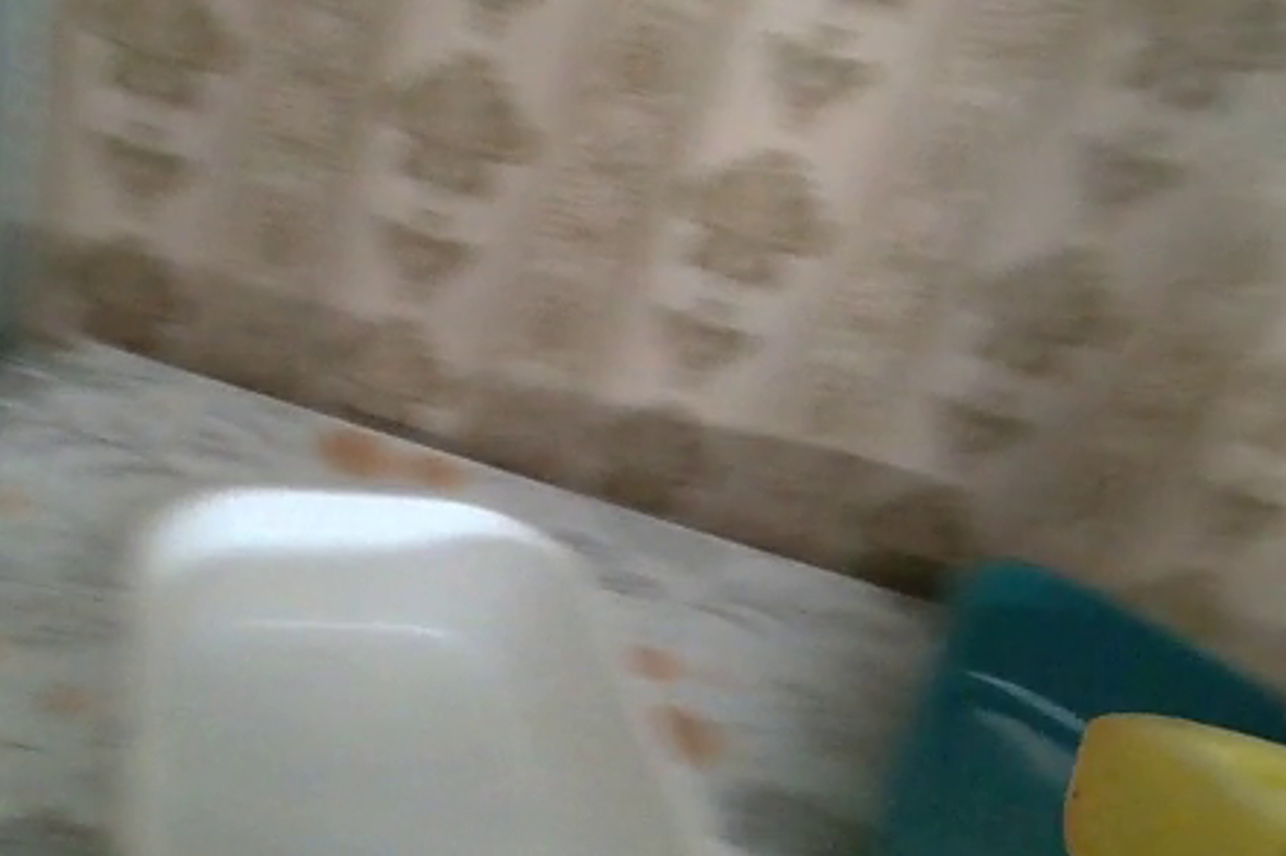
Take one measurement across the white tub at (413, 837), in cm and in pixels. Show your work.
Real span ≈ 17.9 cm
Edges: (124, 780), (673, 780)
Span in pixels = 673 − 124 = 549 px
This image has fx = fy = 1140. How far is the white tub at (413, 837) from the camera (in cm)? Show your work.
Distance = focal length × real span / span in pixels = 1140 × 17.9 / 549 = 37.2 cm
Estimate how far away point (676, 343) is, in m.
0.55
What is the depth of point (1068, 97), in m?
0.47
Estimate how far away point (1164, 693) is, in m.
0.49
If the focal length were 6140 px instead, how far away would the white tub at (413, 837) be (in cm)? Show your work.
Distance = focal length × real span / span in pixels = 6140 × 17.9 / 549 = 200.2 cm
